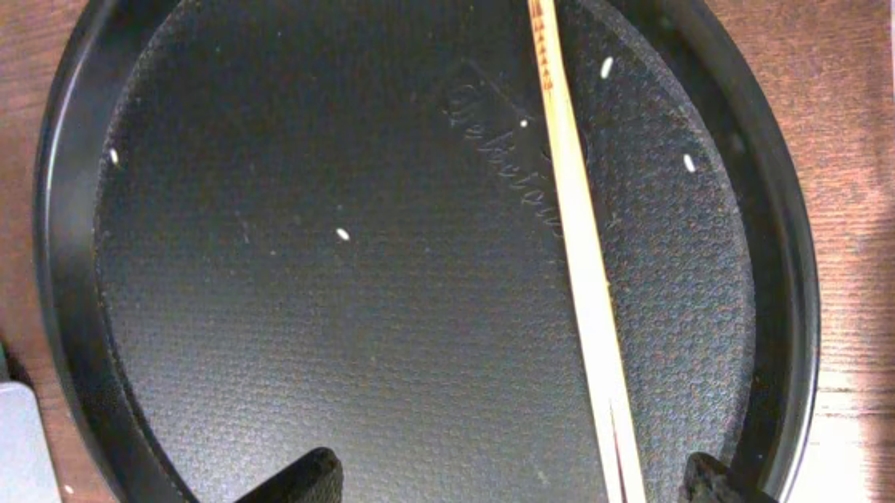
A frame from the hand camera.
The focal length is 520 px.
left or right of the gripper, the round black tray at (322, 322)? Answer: left
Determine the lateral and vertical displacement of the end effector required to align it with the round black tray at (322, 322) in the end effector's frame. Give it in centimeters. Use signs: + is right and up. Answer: (-8.7, -4.4)
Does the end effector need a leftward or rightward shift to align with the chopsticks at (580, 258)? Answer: right
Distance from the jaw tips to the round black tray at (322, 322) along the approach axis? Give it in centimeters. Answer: 14.0
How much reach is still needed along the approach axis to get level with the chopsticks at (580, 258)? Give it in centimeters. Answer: 10.8
